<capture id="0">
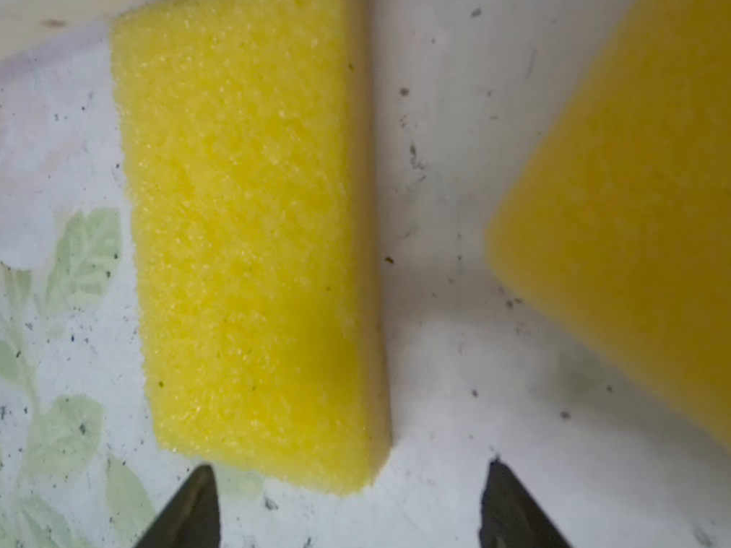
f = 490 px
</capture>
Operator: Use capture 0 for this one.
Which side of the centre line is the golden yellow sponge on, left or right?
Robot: left
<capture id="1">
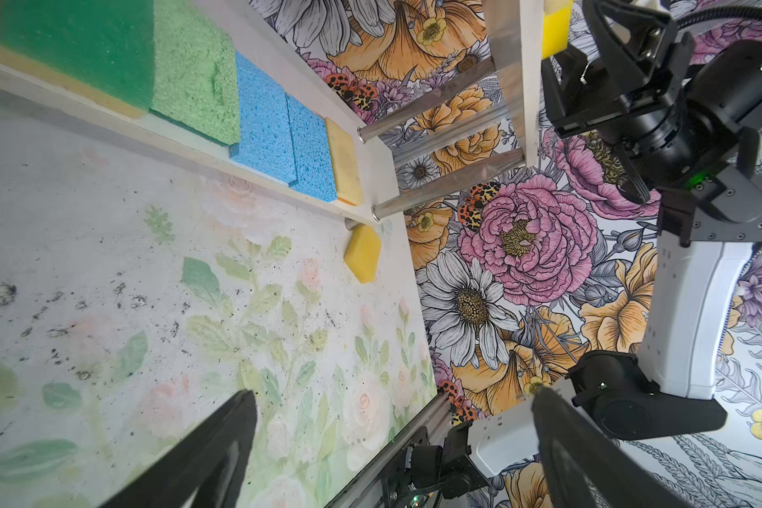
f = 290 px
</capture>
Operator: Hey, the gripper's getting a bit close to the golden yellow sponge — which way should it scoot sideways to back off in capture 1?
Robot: left
